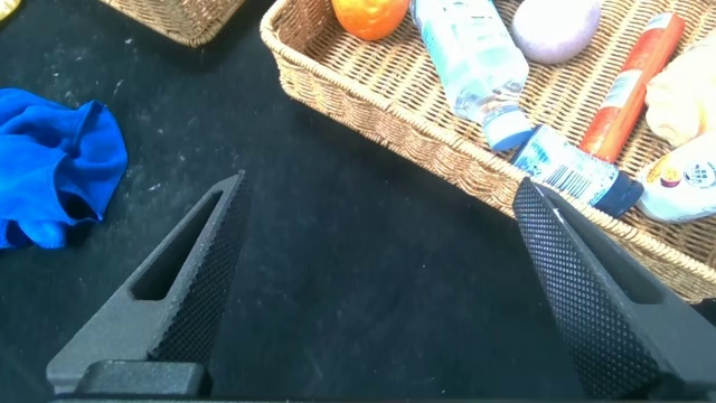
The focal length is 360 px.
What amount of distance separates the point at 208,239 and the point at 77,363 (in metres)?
0.039

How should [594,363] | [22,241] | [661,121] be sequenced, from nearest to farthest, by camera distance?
[594,363]
[661,121]
[22,241]

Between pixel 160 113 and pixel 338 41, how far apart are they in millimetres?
189

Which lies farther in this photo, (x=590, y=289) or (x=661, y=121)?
(x=661, y=121)

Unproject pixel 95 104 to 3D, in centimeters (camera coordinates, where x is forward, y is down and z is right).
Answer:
(34.3, -9.5, -24.7)

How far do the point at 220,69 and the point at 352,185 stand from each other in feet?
0.607

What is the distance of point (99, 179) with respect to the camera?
322 mm

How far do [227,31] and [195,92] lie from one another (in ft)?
0.254

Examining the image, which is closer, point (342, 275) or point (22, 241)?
point (342, 275)

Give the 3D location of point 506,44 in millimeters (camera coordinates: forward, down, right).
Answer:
(278, -124, 116)

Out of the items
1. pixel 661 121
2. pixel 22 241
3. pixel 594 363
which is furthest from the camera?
pixel 22 241

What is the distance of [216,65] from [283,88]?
0.256 ft

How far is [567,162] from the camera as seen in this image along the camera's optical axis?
0.832 feet

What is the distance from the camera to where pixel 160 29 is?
1.236 ft

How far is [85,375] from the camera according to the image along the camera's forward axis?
0.066 metres

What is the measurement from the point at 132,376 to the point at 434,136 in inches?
8.89

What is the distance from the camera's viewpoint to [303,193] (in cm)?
31.9

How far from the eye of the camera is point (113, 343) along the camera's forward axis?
72 mm

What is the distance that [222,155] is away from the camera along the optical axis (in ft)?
1.101

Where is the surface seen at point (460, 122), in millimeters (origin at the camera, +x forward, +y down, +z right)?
(324, -74, 94)

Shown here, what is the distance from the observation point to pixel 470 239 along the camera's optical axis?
296 millimetres

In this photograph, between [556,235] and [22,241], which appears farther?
[22,241]

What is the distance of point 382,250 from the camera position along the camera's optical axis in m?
0.298
